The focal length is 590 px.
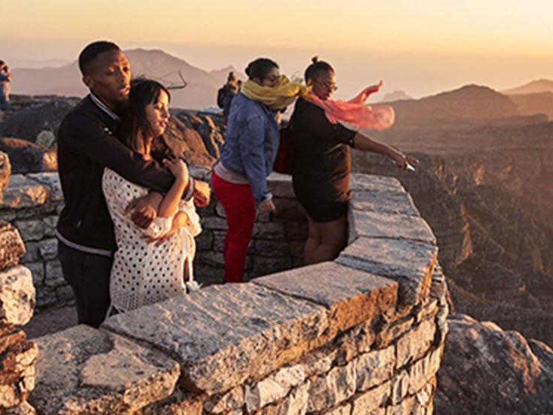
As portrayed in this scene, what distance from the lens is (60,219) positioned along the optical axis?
9.36ft

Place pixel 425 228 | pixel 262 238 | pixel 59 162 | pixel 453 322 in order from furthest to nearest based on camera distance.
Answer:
1. pixel 453 322
2. pixel 262 238
3. pixel 425 228
4. pixel 59 162

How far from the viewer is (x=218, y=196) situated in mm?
4283

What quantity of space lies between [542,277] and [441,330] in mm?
43813

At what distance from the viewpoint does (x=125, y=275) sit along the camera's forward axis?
2.79 m

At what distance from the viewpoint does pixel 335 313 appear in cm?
283

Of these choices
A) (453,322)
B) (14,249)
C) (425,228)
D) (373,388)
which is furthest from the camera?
(453,322)

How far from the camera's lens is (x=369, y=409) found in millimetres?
3233

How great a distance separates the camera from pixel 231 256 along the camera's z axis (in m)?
4.39

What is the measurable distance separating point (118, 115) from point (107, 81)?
168 millimetres

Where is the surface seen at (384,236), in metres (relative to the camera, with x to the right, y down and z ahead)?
(0.74, 0.20, 4.04)

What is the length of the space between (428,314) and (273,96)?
1702mm

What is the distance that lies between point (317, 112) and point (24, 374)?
9.05 feet

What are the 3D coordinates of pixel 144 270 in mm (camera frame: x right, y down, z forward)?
(-623, 297, 2810)

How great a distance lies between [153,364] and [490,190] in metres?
52.3

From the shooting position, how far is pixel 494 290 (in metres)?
38.0

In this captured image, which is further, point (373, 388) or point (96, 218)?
point (373, 388)

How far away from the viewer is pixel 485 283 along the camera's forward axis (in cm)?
3830

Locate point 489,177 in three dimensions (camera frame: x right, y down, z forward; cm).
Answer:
(2038, -285, 5632)

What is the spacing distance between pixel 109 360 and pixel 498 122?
75.7 meters

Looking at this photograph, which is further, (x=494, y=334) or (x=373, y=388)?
(x=494, y=334)

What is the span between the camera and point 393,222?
4.42 meters

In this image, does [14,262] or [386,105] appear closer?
[14,262]
